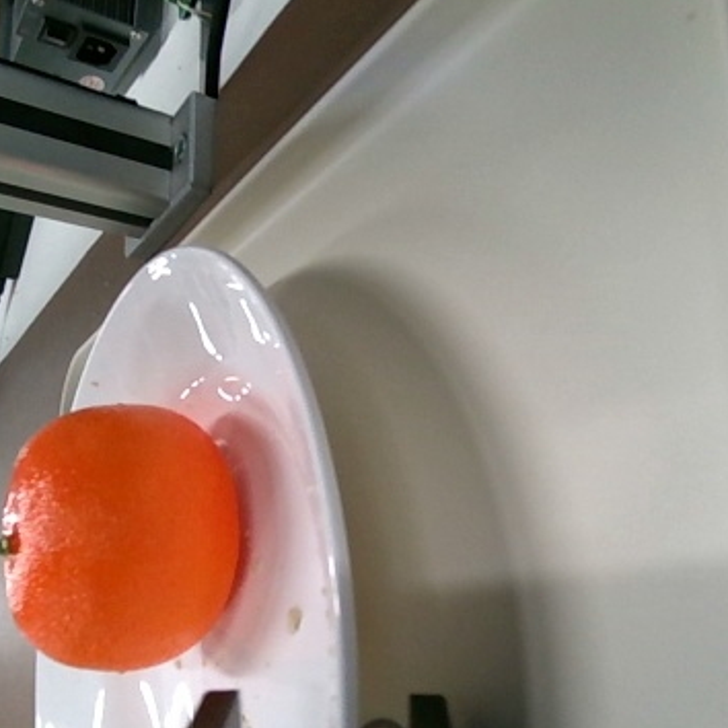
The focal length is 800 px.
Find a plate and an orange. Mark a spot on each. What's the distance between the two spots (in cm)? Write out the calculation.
Plate: pixel (262, 408), depth ~ 21.3 cm
Orange: pixel (122, 537), depth ~ 19.5 cm
Offset in the image plane ~ 4.6 cm
Depth offset = 21.3 - 19.5 = 1.8 cm
Total distance = sqrt(offset in the image plane**2 + depth offset**2) = sqrt(4.6**2 + 1.8**2) = 4.9 cm
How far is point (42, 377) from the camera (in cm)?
51.9
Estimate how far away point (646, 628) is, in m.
0.12
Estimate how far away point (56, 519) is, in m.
0.20
